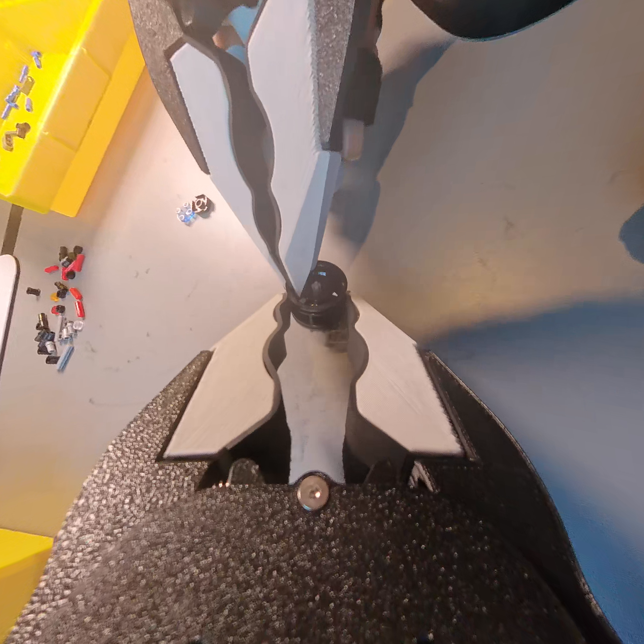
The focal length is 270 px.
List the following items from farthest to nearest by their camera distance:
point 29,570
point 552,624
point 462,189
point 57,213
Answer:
1. point 57,213
2. point 29,570
3. point 462,189
4. point 552,624

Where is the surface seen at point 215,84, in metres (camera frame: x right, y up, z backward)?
(-0.039, 0.087, -0.099)

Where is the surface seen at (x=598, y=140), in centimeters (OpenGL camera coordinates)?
(13.1, 8.6, -12.8)

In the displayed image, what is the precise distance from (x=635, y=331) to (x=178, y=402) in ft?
0.574

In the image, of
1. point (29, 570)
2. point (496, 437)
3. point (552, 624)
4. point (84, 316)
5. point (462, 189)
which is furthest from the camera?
point (84, 316)

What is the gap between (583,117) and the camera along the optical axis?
132mm

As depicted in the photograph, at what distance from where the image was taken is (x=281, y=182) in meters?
0.105

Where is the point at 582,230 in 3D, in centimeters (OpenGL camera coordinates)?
(12.0, 4.2, -12.5)

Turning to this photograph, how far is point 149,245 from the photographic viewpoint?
230 millimetres

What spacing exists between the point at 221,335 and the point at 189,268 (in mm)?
64

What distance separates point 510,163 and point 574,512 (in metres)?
0.162

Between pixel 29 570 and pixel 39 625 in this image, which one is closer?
pixel 39 625

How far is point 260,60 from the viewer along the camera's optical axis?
89 mm

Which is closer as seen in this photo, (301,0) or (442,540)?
(442,540)

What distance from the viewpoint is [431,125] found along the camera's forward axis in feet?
0.522

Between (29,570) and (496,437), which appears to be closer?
(496,437)

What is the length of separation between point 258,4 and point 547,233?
5.95 inches

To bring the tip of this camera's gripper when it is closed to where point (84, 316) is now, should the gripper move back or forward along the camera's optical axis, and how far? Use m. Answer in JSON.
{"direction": "forward", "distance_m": 0.092}

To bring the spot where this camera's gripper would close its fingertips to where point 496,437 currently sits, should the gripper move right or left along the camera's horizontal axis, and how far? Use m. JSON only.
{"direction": "right", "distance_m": 0.043}

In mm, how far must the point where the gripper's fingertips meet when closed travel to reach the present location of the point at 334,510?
114

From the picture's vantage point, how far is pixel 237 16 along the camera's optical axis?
102 mm

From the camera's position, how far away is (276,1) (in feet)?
0.262

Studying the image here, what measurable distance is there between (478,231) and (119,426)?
276mm

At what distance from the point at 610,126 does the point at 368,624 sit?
0.680ft

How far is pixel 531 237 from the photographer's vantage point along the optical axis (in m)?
0.132

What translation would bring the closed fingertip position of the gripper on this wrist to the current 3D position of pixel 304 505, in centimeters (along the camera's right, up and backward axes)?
(-0.3, -4.9, 10.2)

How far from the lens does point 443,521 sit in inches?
1.90
